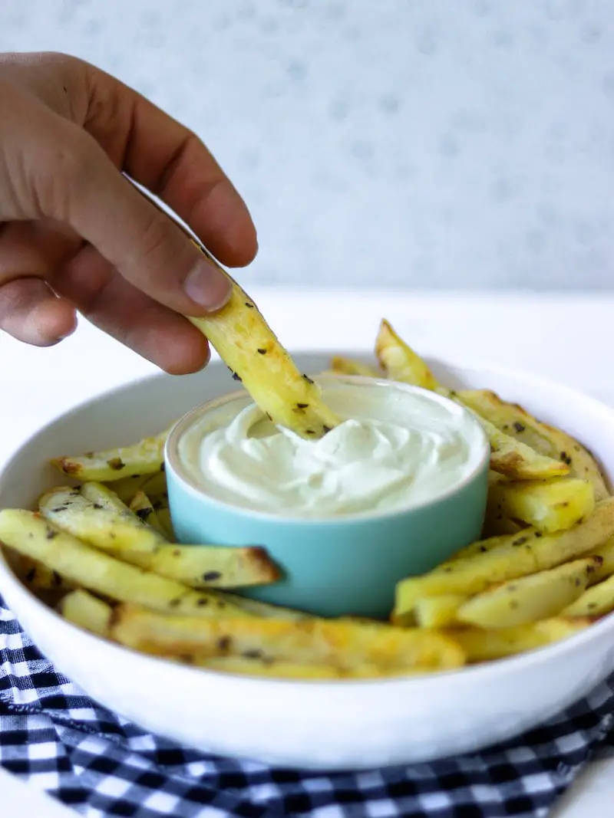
<question>How far from the camera would you say the bowl rim at column 331, row 520 is? I need it in mm. A rough figure will do.</question>
<answer>375</answer>
<question>Between the point at column 139, row 242 and the creamy white sauce at column 338, row 462, how far is it? I need it in mm. A rough figure will do.</question>
<answer>87</answer>
<question>Please give distance of the light blue bowl at column 332, row 543 from the point at column 170, row 699. I need it in mm. A rough figure will do.</question>
<answer>66</answer>
<question>The light blue bowl at column 332, row 543 — depth? I need it in mm. A rough figure will do.</question>
<answer>377</answer>
<question>Please give distance of the point at column 429, row 541 from the bowl rim at column 331, row 520. I need it in mm. A rough figure will do.</question>
<answer>31</answer>
<question>How far off is the creamy white sauce from whoever took this picture? I need it in mm. A rough figure will do.</question>
<answer>399</answer>
<question>Depth estimate for the point at column 139, row 242, please. I need it in mm. A rough figure will do.</question>
<answer>371</answer>
